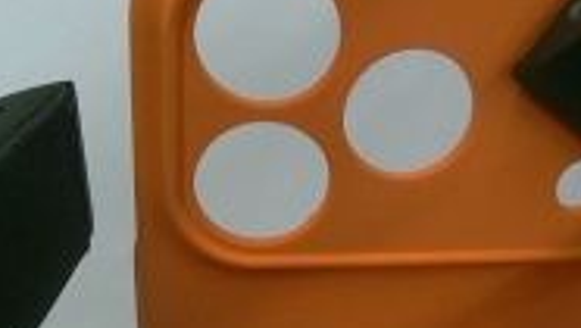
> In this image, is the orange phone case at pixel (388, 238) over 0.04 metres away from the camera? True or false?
true
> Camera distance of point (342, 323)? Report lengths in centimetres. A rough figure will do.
~10 centimetres
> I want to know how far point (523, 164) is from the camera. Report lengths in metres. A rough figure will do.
~0.09 metres
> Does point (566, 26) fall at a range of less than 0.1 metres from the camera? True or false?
true
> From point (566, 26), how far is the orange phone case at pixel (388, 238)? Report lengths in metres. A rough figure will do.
~0.04 metres
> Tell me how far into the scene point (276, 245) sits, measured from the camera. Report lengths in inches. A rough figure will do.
~4 inches
